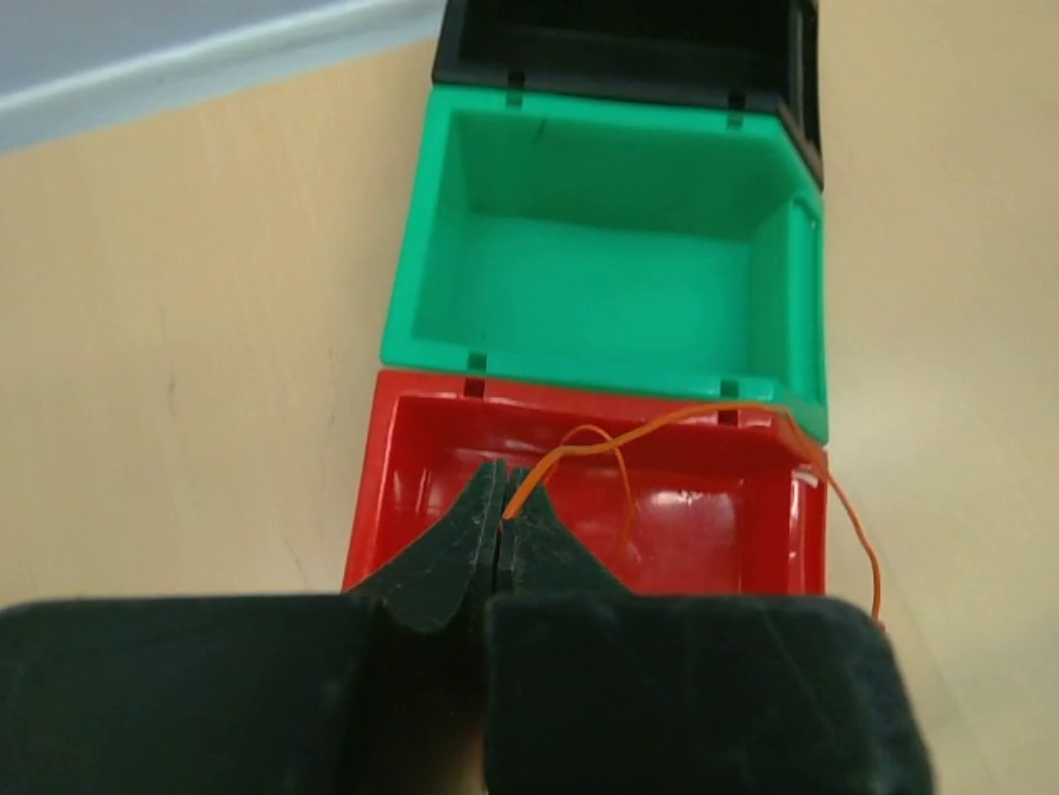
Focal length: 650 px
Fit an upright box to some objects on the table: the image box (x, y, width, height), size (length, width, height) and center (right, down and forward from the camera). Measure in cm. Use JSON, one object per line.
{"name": "green plastic bin", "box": [382, 86, 445, 356], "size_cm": [17.4, 11.9, 7.9], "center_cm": [4.1, -4.8, 28.0]}

